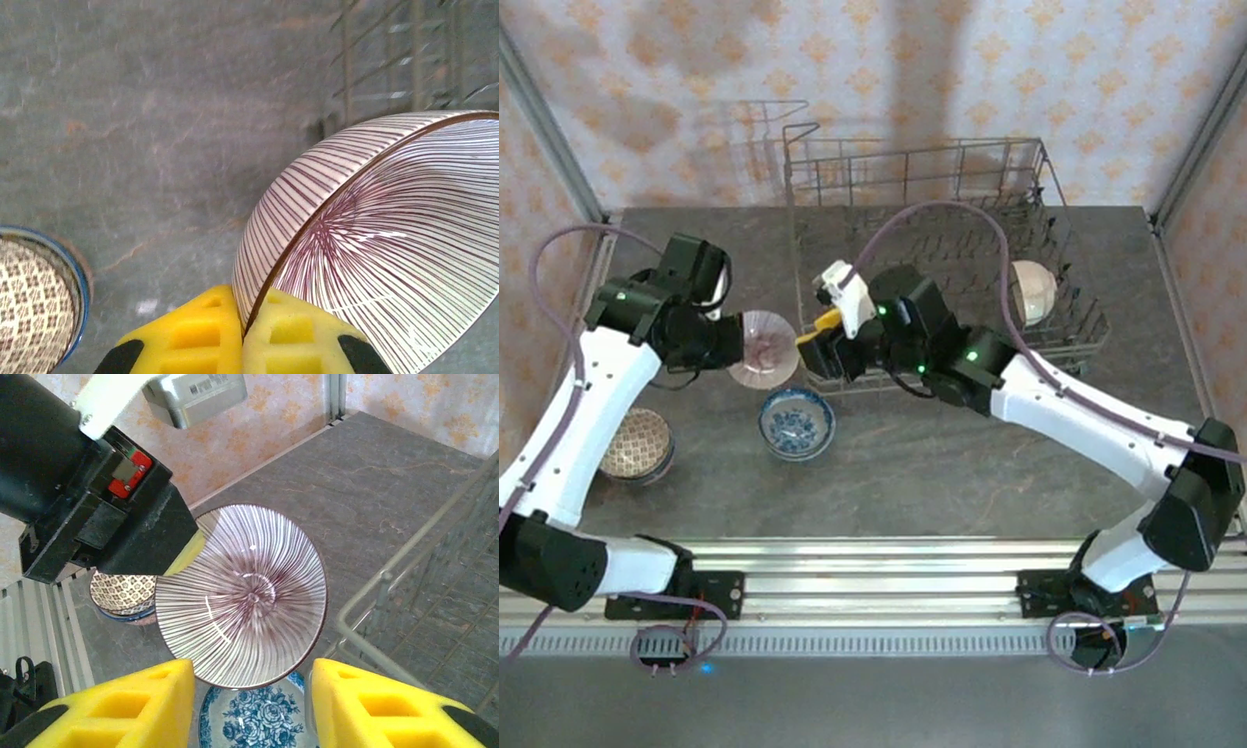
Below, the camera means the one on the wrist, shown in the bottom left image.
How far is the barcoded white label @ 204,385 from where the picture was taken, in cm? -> 14.0 cm.
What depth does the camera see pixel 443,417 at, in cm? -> Roughly 53.4 cm.
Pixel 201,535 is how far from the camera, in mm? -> About 184 mm from the camera.
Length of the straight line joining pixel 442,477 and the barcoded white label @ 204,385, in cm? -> I'd say 50.6 cm.
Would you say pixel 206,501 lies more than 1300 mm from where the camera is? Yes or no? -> no
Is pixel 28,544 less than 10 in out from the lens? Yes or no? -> yes
